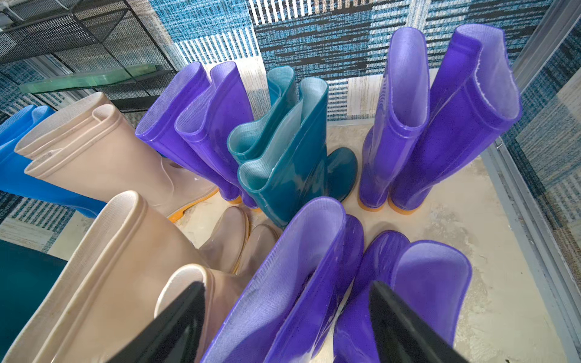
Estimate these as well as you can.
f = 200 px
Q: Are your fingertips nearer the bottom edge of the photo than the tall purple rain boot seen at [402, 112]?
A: yes
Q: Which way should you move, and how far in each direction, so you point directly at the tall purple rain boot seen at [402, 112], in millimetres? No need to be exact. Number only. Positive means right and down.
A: (123, -50)
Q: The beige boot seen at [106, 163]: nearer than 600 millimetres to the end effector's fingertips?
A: yes
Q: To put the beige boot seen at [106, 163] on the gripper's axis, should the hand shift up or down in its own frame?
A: down
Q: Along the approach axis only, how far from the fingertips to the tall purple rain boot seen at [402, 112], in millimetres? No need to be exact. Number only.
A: 167
